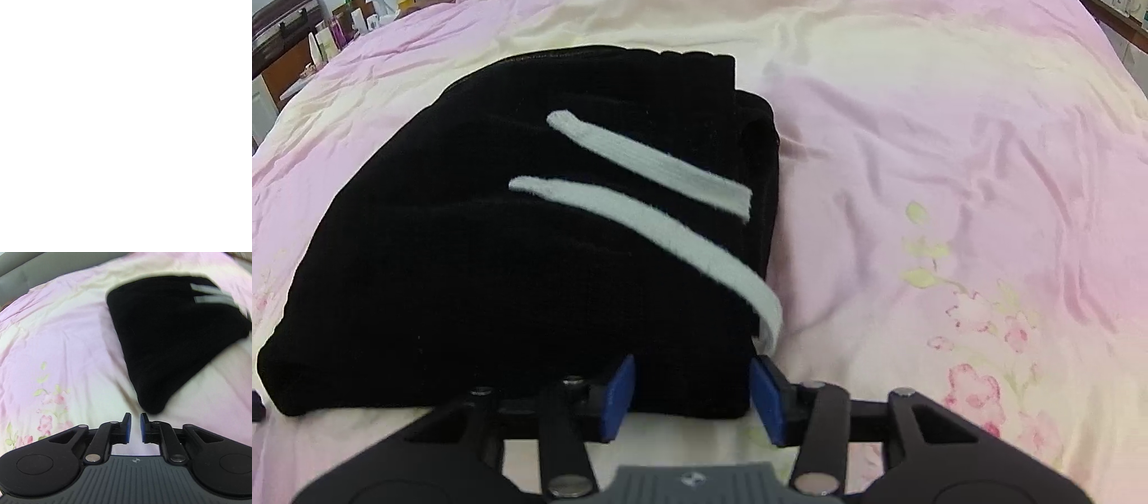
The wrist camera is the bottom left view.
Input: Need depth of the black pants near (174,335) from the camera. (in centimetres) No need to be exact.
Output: Somewhere near 24 centimetres.
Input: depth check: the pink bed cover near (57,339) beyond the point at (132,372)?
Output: yes
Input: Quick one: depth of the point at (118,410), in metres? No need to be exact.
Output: Roughly 0.20 metres from the viewpoint.
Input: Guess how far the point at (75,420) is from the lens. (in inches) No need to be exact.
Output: The camera is 8 inches from the point at (75,420).
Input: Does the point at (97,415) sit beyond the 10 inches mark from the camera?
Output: no
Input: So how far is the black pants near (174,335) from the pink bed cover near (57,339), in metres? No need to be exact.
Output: Looks like 0.27 metres.
